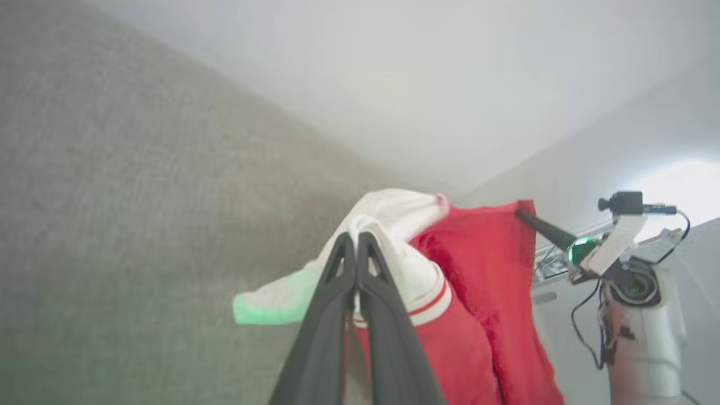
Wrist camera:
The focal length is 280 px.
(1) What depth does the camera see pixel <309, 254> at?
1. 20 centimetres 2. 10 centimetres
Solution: 1. 20 centimetres
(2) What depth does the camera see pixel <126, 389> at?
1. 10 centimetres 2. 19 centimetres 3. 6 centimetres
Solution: 1. 10 centimetres
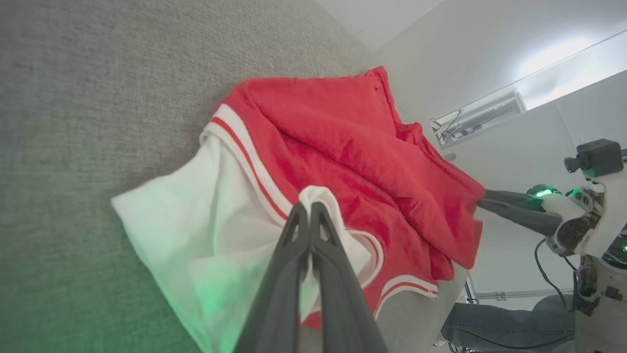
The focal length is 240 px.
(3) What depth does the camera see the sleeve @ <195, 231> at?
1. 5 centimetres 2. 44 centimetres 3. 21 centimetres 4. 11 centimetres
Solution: 4. 11 centimetres
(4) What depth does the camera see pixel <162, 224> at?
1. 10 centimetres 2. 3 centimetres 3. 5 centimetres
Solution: 1. 10 centimetres
